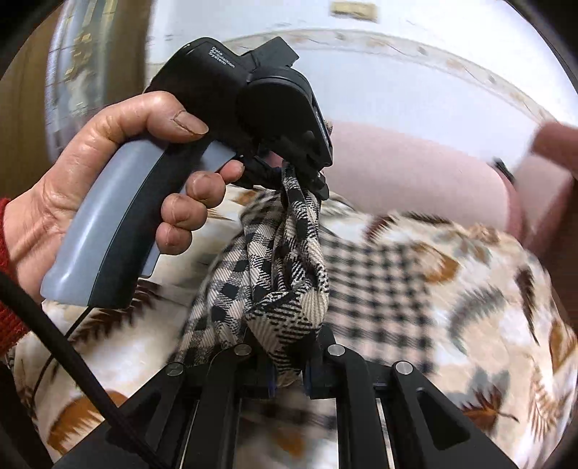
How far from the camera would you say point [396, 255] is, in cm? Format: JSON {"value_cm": 30.4}
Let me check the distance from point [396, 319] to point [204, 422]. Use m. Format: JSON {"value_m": 0.221}
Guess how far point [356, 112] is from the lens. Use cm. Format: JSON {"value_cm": 65.2}
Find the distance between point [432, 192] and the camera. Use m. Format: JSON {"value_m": 0.452}
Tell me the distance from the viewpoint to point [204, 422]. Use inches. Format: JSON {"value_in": 1.7}
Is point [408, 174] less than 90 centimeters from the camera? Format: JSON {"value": true}
